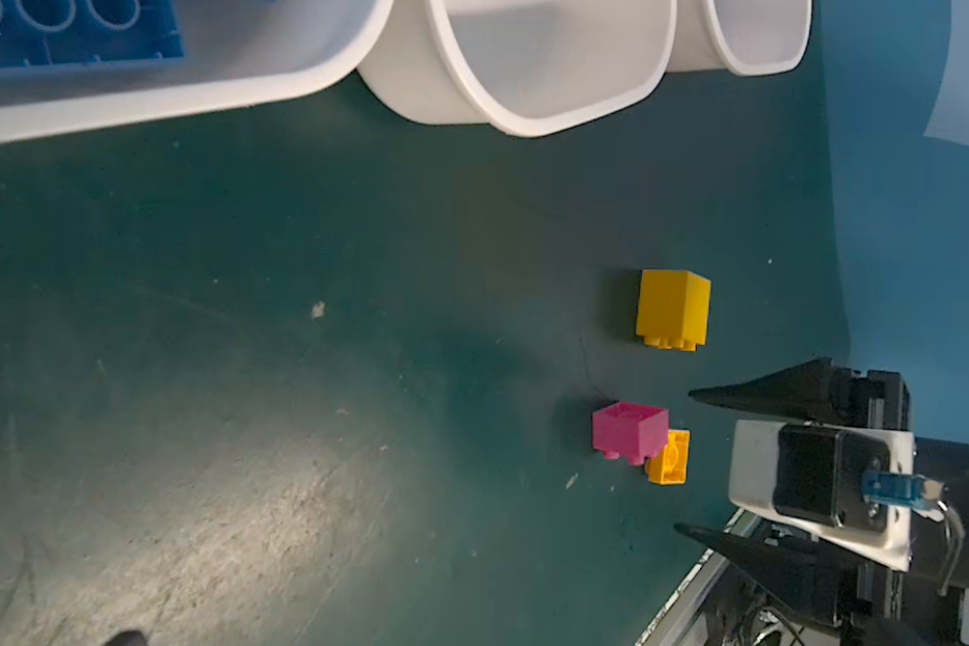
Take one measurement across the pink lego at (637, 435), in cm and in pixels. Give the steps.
Physical size ≈ 4.2 cm
Edges: (592, 427), (666, 440)
Size in pixels = √((666 - 592)² + (440 - 427)²) = 75 px
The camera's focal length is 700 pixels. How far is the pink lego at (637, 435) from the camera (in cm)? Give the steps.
Depth = focal length × physical size / size in pixels = 700 × 4.2 / 75 = 39.2 cm
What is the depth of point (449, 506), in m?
0.311
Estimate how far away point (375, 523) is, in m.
0.280
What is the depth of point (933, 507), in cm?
27.2
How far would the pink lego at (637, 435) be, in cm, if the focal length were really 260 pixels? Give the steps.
Depth = focal length × physical size / size in pixels = 260 × 4.2 / 75 = 14.6 cm
